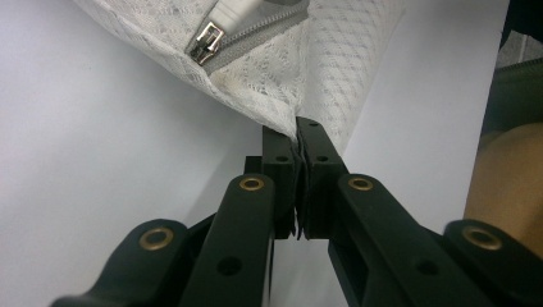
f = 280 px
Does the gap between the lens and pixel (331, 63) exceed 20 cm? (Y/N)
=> N
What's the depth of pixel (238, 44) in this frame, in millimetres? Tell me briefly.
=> In this image, the depth of pixel (238, 44) is roughly 113 mm.
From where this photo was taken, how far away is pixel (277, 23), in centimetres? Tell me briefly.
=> Measured from the camera, pixel (277, 23) is 12.4 cm away.
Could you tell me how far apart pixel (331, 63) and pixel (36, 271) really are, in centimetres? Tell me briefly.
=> Between pixel (331, 63) and pixel (36, 271), the distance is 13.6 cm.
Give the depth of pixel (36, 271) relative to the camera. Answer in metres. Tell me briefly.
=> Pixel (36, 271) appears at a camera distance of 0.086 m.
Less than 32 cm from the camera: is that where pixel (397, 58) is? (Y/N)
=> Y
